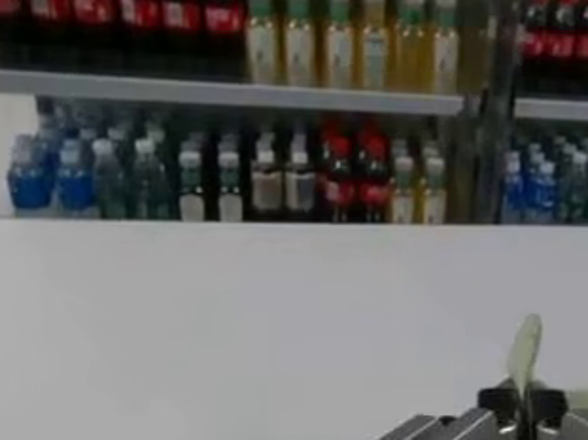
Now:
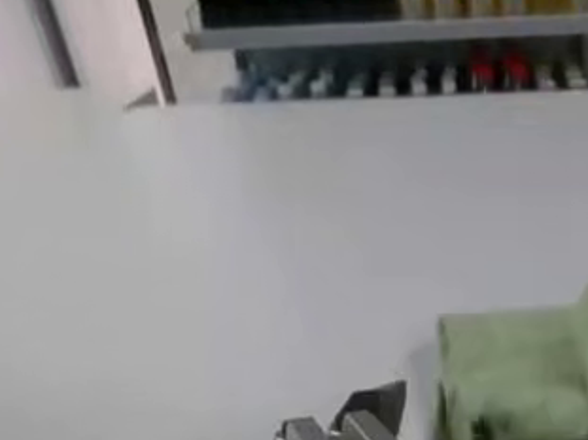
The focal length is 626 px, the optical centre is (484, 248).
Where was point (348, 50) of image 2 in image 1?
[183, 106]
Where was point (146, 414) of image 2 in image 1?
out of view
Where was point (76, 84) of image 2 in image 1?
out of view
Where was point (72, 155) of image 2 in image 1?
out of view
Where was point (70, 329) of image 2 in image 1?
out of view
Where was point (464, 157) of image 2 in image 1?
[362, 323]
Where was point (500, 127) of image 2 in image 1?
[396, 275]
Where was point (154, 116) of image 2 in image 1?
out of view
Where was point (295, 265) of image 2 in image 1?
out of view
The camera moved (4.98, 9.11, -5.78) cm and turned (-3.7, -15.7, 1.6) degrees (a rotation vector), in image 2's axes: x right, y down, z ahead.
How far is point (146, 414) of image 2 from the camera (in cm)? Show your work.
In image 1: out of view, so can't triangulate
Depth ≈ 25.5 cm
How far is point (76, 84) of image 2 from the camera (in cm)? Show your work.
In image 1: out of view, so can't triangulate
Depth ≈ 203.7 cm
